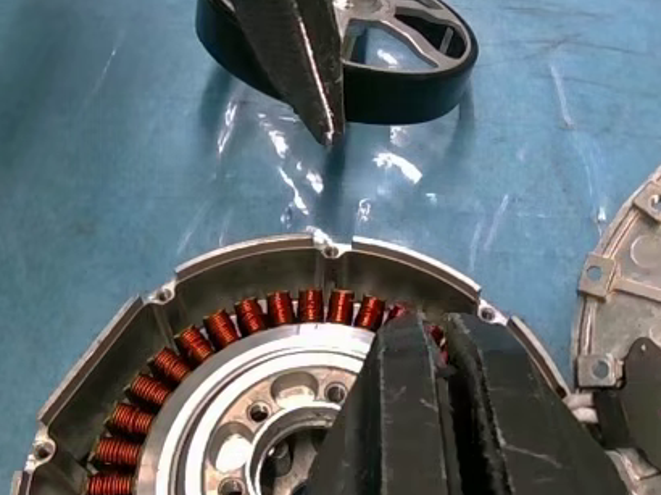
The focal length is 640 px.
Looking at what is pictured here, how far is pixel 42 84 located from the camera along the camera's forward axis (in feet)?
0.68

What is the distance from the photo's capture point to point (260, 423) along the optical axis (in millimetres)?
112

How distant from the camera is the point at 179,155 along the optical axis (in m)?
0.19

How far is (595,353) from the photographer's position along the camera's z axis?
111 mm

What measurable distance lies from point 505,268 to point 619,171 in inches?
2.22

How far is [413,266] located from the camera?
0.13 metres

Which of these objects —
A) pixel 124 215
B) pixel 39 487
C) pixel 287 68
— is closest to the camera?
pixel 39 487

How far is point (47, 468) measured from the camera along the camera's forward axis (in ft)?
0.35

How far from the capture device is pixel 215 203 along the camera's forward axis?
0.592 ft

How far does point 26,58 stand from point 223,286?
13.5 cm

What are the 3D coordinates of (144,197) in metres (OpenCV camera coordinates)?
(-0.052, -0.014, 0.181)

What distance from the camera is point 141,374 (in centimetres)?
12.2

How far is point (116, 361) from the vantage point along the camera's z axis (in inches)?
4.70

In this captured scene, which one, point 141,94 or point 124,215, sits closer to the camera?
point 124,215

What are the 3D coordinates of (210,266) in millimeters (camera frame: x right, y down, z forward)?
(-24, 4, 130)

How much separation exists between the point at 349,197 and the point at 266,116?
0.04m

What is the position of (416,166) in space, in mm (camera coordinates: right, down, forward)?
(26, -24, 191)

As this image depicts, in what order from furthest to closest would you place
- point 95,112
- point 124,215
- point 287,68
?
point 95,112 > point 124,215 > point 287,68

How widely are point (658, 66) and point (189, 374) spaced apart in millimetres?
200

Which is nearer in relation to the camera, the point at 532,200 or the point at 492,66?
the point at 532,200

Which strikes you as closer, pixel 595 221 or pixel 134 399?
pixel 134 399

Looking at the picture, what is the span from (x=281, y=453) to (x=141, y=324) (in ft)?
0.12

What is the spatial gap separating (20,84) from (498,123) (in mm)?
153
